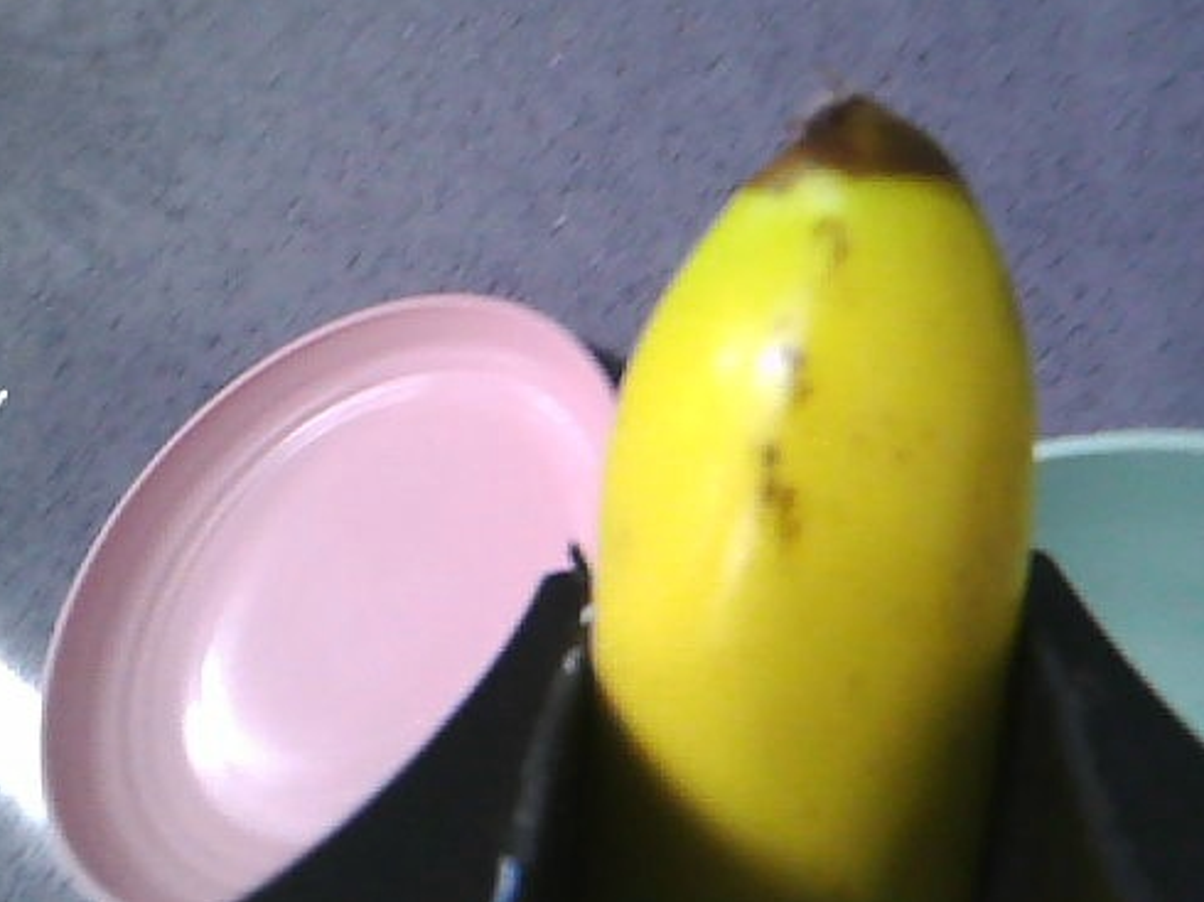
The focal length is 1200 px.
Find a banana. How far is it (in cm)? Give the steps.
Location: (814, 554)
Edge pixels: (602, 508), (1027, 532)
Size in the image = √((1027 - 602)² + (532 - 508)²) = 426 px
Actual size ≈ 3.4 cm
Distance from the camera = focal length · actual size / size in the image = 1200 · 3.4 / 426 = 9.6 cm
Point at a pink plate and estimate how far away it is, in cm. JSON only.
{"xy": [305, 581], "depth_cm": 39.5}
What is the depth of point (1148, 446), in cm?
22.5
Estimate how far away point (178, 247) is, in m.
0.54
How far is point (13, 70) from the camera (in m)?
0.71
